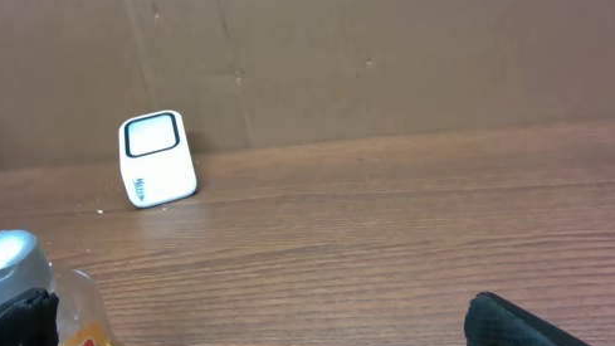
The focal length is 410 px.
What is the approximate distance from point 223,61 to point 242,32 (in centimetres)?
5.2

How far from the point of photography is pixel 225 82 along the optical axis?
61.2 centimetres

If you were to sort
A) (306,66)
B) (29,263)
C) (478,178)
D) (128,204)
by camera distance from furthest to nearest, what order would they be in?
1. (306,66)
2. (128,204)
3. (478,178)
4. (29,263)

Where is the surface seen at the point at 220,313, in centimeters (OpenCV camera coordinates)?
(-7.5, 12.0, 34.5)

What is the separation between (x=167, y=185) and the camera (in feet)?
1.69

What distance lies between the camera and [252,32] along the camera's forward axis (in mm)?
573

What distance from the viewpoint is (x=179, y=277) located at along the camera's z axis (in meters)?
0.39

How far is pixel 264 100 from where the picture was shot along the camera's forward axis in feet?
2.04

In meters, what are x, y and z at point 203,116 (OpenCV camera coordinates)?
(-0.168, -0.091, 0.641)

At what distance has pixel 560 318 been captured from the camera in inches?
12.21

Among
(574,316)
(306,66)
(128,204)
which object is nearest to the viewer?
(574,316)

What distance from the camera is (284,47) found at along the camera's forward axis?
580 mm

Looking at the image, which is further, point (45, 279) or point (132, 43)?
point (132, 43)

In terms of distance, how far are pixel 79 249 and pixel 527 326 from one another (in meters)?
0.49

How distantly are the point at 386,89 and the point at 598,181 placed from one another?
0.893 ft

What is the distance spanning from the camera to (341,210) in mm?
465

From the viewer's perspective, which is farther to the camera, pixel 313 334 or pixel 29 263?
pixel 313 334

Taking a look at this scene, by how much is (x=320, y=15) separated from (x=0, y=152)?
63.6 centimetres

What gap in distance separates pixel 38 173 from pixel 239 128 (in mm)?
376

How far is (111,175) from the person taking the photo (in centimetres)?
63.0

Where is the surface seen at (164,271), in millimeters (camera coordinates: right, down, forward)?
(-146, 99, 405)

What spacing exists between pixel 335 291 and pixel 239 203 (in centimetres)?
19.5
